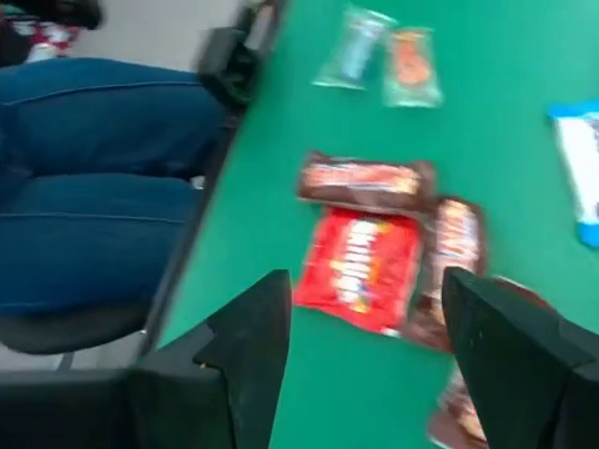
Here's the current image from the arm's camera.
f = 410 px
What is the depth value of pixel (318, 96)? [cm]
33.1 centimetres
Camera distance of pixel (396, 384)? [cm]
24.4 centimetres
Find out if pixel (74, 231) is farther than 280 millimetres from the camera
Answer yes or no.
yes
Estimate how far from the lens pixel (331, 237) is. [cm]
27.9 centimetres
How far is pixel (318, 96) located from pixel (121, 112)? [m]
0.393 metres
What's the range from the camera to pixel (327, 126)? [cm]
31.9 centimetres
